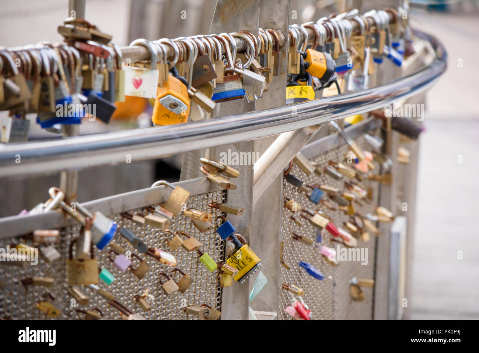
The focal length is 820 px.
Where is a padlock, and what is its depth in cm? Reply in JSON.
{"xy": [97, 218], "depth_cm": 99.6}
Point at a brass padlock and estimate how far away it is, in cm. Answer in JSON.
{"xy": [81, 268], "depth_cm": 98.5}
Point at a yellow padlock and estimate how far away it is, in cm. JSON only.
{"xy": [171, 103], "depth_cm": 109.6}
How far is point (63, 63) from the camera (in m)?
0.959
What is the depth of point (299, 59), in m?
1.309
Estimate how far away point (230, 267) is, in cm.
121.5
